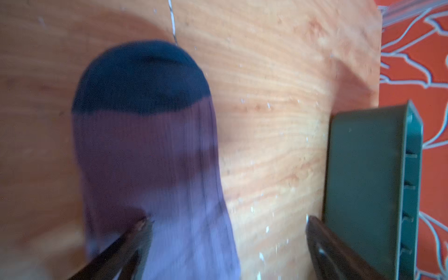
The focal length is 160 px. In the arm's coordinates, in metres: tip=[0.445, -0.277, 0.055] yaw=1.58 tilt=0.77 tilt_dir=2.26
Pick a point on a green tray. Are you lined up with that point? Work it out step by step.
Green tray: at (372, 191)
Going straight down, the gripper lands at: (201, 206)
Gap right in the image ~ 0.211 m
Gap up in the image ~ -0.020 m (as if seen from straight overhead; perspective puts the point's pixel above the landing spot)
Image right, in the arm's axes = (cos(yaw), sin(yaw)) = (cos(1.58), sin(1.58)) = (-0.009, 1.000)
Image up, in the arm's axes = (-sin(yaw), cos(yaw)) = (-1.000, -0.009)
Move = gap right * image right + gap up * image up = 0.211 * (-0.009, 1.000) + (-0.020) * (-1.000, -0.009) = (0.018, 0.211) m
Goal = tip + move = (0.445, -0.277) + (0.018, 0.211) = (0.463, -0.066) m
Length of the move = sqrt(0.018**2 + 0.211**2) = 0.212 m
Lined up (within 0.02 m)? 0.212 >= 0.02, so no
